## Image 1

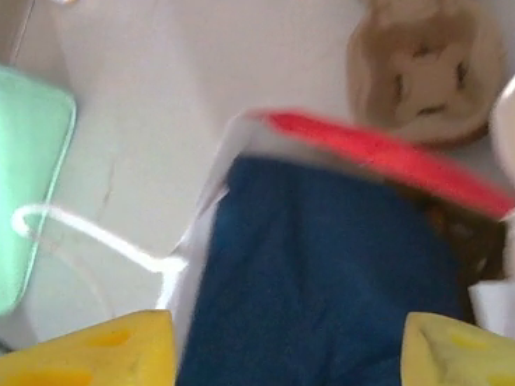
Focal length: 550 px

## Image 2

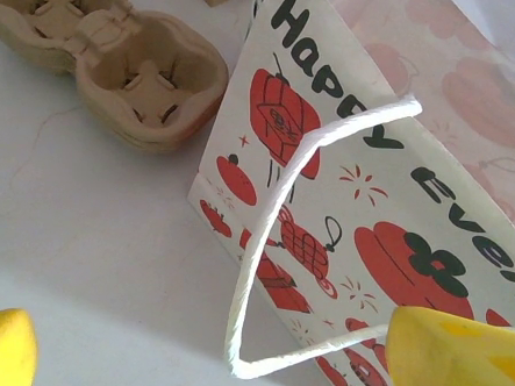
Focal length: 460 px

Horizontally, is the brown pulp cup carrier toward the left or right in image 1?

Right

